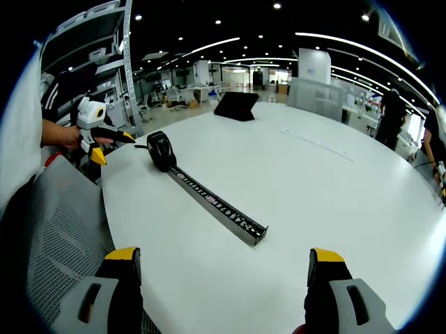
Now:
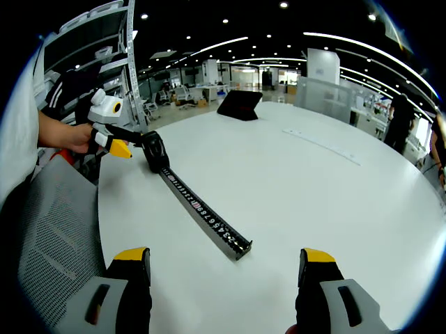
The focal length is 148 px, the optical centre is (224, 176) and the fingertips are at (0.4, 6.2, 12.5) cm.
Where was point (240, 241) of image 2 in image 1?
[256, 228]
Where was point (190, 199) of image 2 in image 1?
[204, 194]
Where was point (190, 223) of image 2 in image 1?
[204, 216]
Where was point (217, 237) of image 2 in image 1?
[235, 226]
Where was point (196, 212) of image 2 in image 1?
[212, 205]
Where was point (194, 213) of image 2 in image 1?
[209, 206]
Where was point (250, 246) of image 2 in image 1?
[265, 232]
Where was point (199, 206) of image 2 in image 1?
[214, 200]
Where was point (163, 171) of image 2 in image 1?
[171, 170]
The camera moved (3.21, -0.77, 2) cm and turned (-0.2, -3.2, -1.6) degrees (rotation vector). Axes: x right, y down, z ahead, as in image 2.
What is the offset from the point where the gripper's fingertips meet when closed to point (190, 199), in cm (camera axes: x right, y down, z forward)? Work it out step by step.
Same point in image 1: (204, 194)
Lens distortion: small
Without the rotation = (204, 194) rotated by (0.2, 3.2, 1.6) degrees = (212, 193)
Parallax in x = 212 − 190 = 22 px
Pixels from centre = 212 − 224 = -12 px
Depth = (focal length × move right − pixels from centre × move ahead) / parallax = (148 × 3.21 − (-12) × 2) / 22 = (475.08 − (-24)) / 22 = 499.08 / 22 = 22.7 cm
Right of the camera ≈ -5.4 cm
Down from the camera ≈ 3.6 cm
From the fingertips = (right, down, depth) − fingertips = (-5.4, 3.6, 22.7) − (0.4, 6.2, 12.5) = (-5.8, -2.6, 10.2) cm
Between the fingers? no
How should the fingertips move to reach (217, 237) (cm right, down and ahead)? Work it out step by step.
Same point in image 1: (235, 226)
Lens distortion: small
Without the rotation = (235, 226) rotated by (0.2, 3.2, 1.6) degrees = (242, 226)
Parallax in x = 242 − 217 = 25 px
Pixels from centre = 242 − 224 = 18 px
Depth = (focal length × move right − pixels from centre × move ahead) / parallax = (148 × 3.21 − 18 × 2) / 25 = (475.08 − 36) / 25 = 439.08 / 25 = 17.6 cm
Right of the camera ≈ -0.9 cm
Down from the camera ≈ 7.7 cm
From the fingertips = (right, down, depth) − fingertips = (-0.9, 7.7, 17.6) − (0.4, 6.2, 12.5) = (-1.3, 1.5, 5.1) cm
Between the fingers? no
